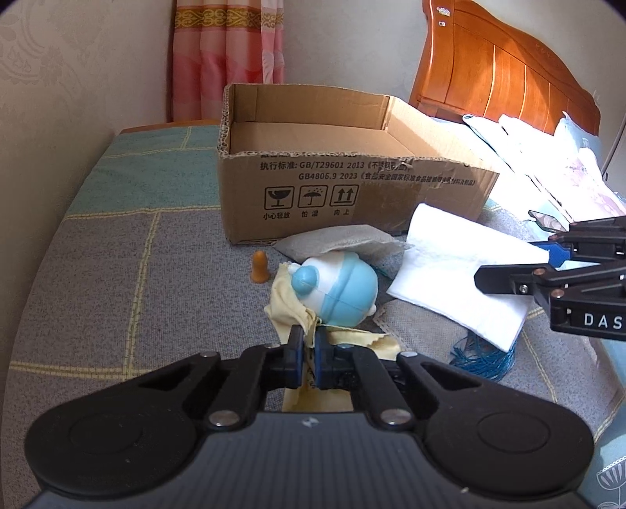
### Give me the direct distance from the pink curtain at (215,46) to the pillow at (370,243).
73.2 cm

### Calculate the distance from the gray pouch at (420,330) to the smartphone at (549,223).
74.2 cm

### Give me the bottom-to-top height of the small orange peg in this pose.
2.1 cm

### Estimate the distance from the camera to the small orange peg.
19.7 cm

